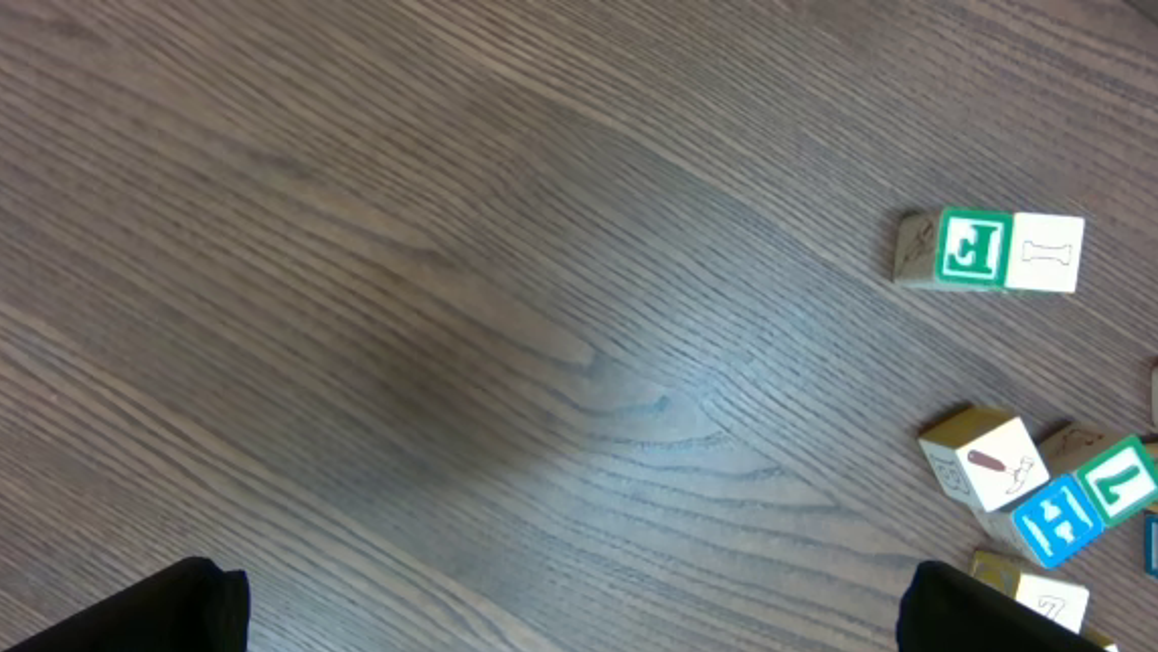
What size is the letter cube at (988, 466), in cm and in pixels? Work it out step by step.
Physical span ~ 4.1 cm
Endpoints: (961, 414), (1007, 502)
Apparent span = sqrt((1007 - 961)**2 + (502 - 414)**2) = 99 px
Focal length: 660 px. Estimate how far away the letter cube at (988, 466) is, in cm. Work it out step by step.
Distance = focal length * physical span / apparent span = 660 * 4.1 / 99 = 27.3 cm
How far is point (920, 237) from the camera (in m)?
0.276
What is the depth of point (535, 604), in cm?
30.2
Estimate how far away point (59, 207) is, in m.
0.287
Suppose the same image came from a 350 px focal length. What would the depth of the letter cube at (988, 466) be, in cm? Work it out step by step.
Distance = focal length * physical span / apparent span = 350 * 4.1 / 99 = 14.5 cm
